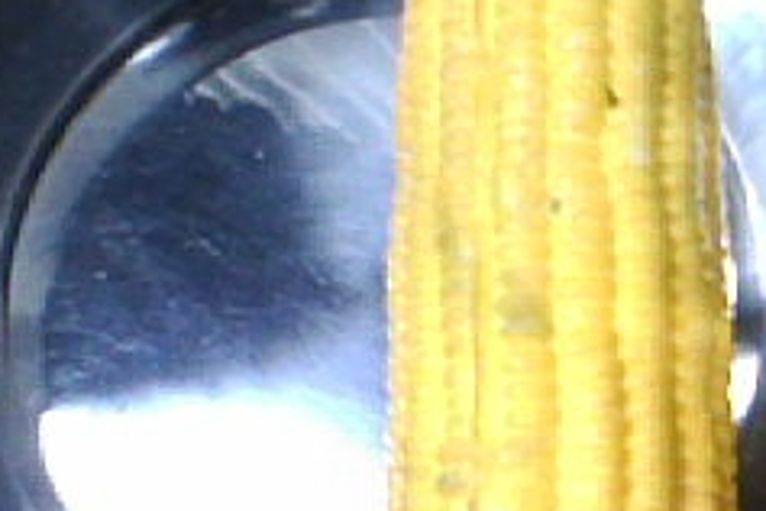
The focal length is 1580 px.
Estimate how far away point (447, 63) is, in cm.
21.9
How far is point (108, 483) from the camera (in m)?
0.26
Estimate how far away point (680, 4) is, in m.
0.22
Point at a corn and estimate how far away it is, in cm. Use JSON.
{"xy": [560, 266], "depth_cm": 20.6}
